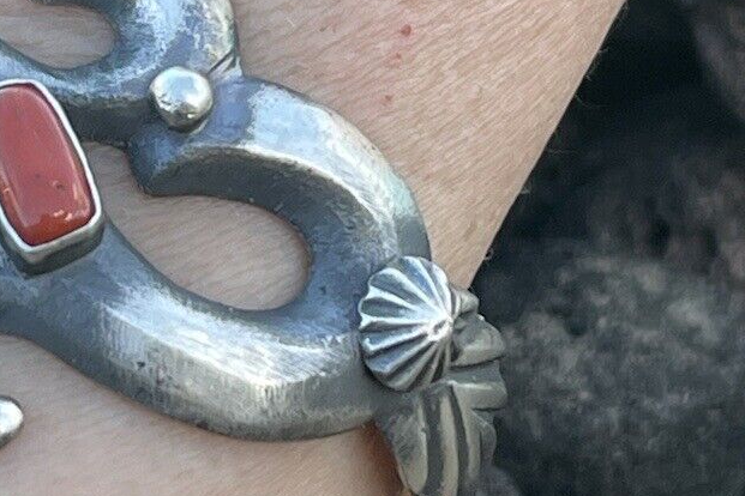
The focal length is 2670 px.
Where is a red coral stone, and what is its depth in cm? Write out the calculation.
Location: (34, 163)
Edges: (2, 89), (62, 239)
Size in the image = sqrt((62 - 2)^2 + (239 - 89)^2) = 162 px
Physical size ≈ 1.2 cm
Depth = focal length * physical size / size in the image = 2670 * 1.2 / 162 = 19.8 cm
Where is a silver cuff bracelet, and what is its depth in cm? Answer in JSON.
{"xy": [50, 224], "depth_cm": 19.0}
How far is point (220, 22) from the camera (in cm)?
19.9
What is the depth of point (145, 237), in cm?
19.7
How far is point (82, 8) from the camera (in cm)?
20.1
